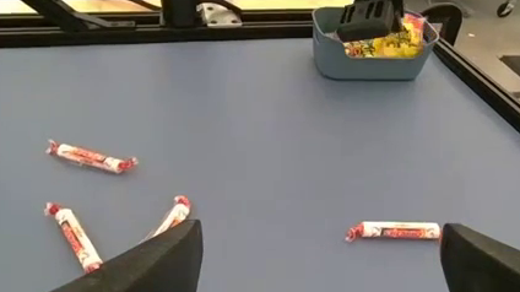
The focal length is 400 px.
How far away from the viewer does the teal bin seen at [339, 66] sit?
(A) 496 mm
(B) 255 mm
=> (A) 496 mm
Looking down from my wrist, is the teal bin seen at [339, 66] off to my left?
(A) Yes
(B) No
=> (B) No
